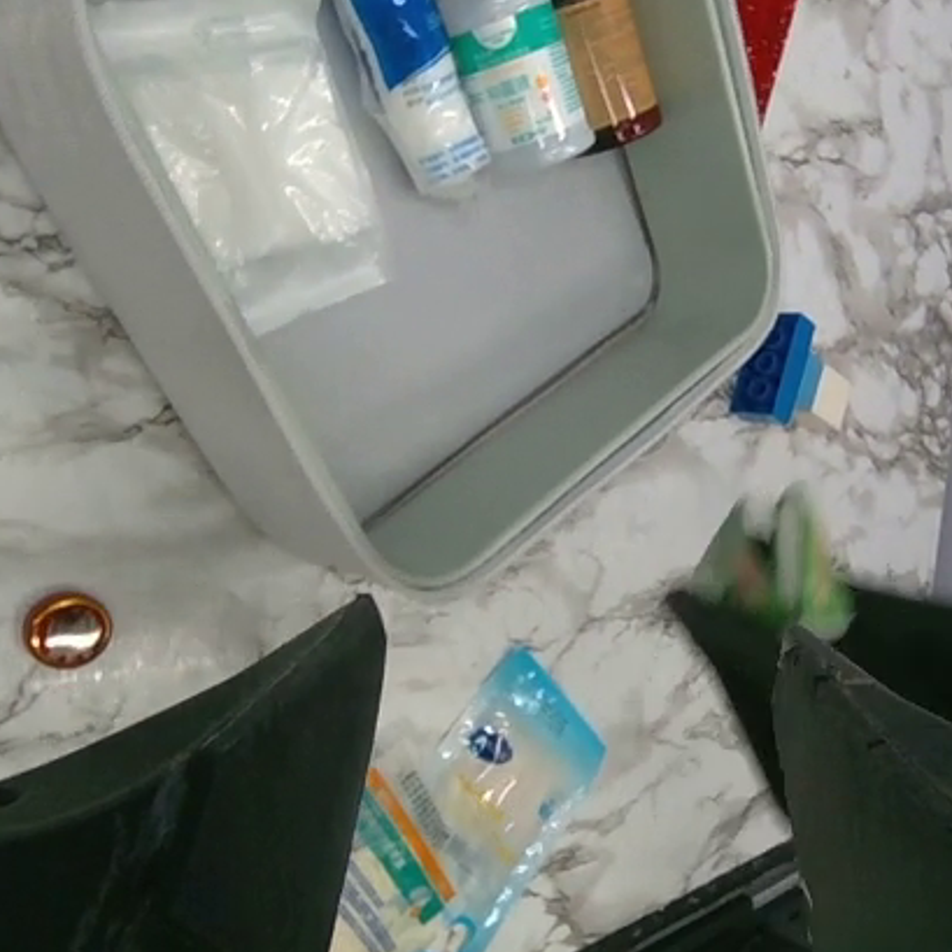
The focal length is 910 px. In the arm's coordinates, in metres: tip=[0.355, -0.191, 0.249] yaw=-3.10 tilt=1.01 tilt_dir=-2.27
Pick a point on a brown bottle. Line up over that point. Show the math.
Brown bottle: pixel (620, 115)
Where the gripper would land: (91, 495)
Gap right in the picture ≈ 0.203 m
Gap up in the picture ≈ 0.145 m
Picture right, in the arm's axes = (cos(yaw), sin(yaw)) = (cos(-3.10), sin(-3.10)) = (-0.999, -0.042)
Picture up, in the arm's axes = (-sin(yaw), cos(yaw)) = (0.042, -0.999)
Move = gap right × picture right + gap up × picture up = 0.203 × (-0.999, -0.042) + 0.145 × (0.042, -0.999) = (-0.197, -0.153) m
New position = tip + move = (0.355, -0.191) + (-0.197, -0.153) = (0.158, -0.344) m
Length of the move = √((-0.197)² + (-0.153)²) = 0.249 m
Lined up already (within 0.02 m)? 0.249 ≥ 0.02, so no
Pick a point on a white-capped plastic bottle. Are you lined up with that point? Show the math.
White-capped plastic bottle: pixel (510, 52)
Where the gripper would land: (91, 495)
Gap right in the picture ≈ 0.145 m
Gap up in the picture ≈ 0.158 m
Picture right, in the arm's axes = (cos(yaw), sin(yaw)) = (cos(-3.10), sin(-3.10)) = (-0.999, -0.042)
Picture up, in the arm's axes = (-sin(yaw), cos(yaw)) = (0.042, -0.999)
Move = gap right × picture right + gap up × picture up = 0.145 × (-0.999, -0.042) + 0.158 × (0.042, -0.999) = (-0.138, -0.164) m
New position = tip + move = (0.355, -0.191) + (-0.138, -0.164) = (0.217, -0.355) m
Length of the move = √((-0.138)² + (-0.164)²) = 0.214 m
Lined up (within 0.02 m)? 0.214 ≥ 0.02, so no
